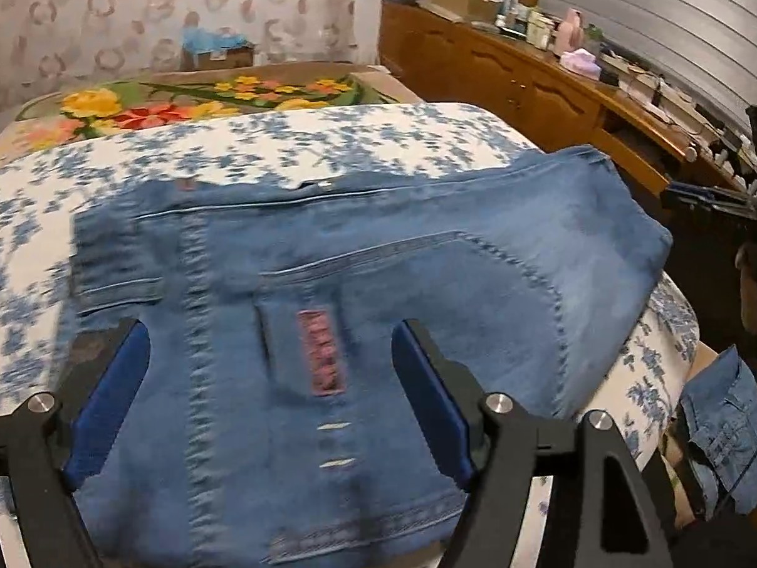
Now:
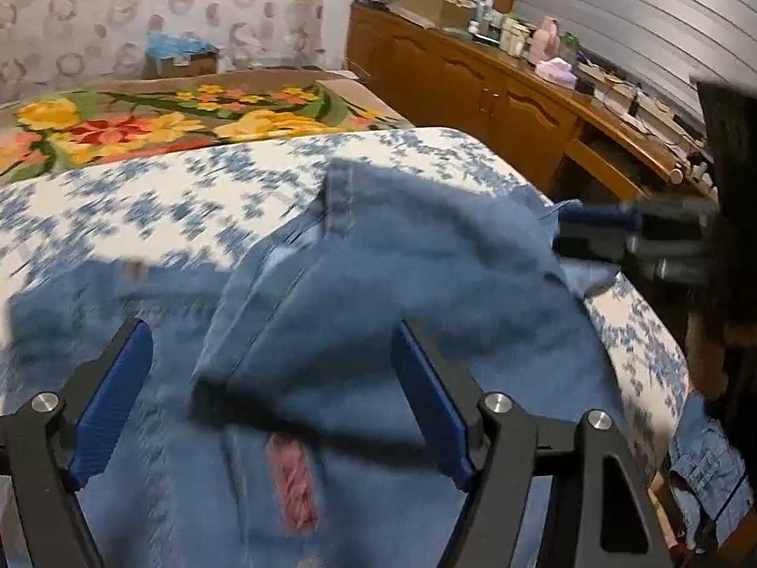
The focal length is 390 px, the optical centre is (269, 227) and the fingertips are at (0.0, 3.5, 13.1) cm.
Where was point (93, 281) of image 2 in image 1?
[150, 195]
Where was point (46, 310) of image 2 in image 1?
[108, 218]
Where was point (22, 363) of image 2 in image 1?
[84, 269]
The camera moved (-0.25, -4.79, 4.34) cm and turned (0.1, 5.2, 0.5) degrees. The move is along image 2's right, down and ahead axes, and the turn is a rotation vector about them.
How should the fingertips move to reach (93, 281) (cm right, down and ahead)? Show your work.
Match in image 1: (150, 195)
Lens distortion: too large to triangulate
Estimated depth ~ 18.9 cm
Right of the camera ~ -9.3 cm
Down from the camera ~ 2.9 cm
Offset = (right, down, depth) - fingertips = (-9.3, 2.9, 18.9) - (0.0, 3.5, 13.1) = (-9.3, -0.6, 5.8) cm
Between the fingers? no
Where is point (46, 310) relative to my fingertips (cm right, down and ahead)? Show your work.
Match in image 1: (108, 218)
Lens distortion: too large to triangulate
Estimated depth ~ 18.0 cm
Right of the camera ~ -11.9 cm
Down from the camera ~ 4.4 cm
Offset = (right, down, depth) - fingertips = (-11.9, 4.4, 18.0) - (0.0, 3.5, 13.1) = (-11.9, 0.9, 4.9) cm
Between the fingers? no
